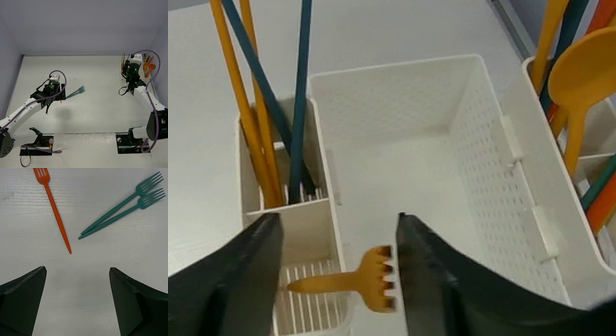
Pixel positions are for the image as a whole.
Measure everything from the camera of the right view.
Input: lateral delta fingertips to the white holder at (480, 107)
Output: Roughly 9.8 cm to the right.
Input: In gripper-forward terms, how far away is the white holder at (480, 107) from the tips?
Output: The white holder at (480, 107) is 15.1 cm ahead.
